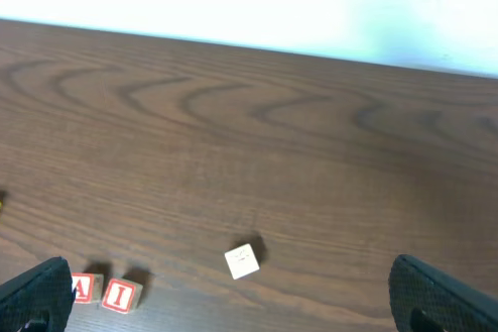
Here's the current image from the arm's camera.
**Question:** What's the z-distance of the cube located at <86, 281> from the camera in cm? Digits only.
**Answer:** 36.7

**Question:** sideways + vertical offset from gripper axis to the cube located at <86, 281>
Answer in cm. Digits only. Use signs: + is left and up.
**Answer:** +15.9, -20.3

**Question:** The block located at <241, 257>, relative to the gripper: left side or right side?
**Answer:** right

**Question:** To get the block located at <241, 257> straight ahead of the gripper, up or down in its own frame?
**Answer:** down

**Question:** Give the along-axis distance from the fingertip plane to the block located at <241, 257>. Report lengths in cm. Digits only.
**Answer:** 21.7

